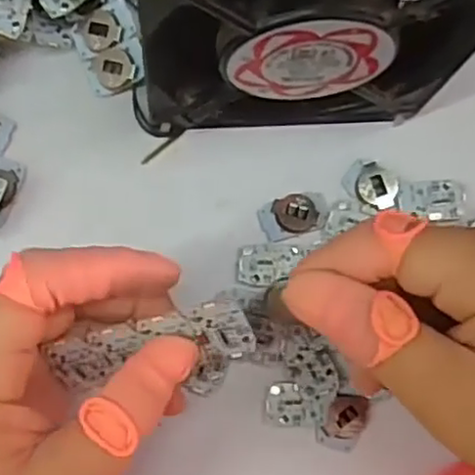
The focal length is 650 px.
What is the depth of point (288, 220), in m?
0.28
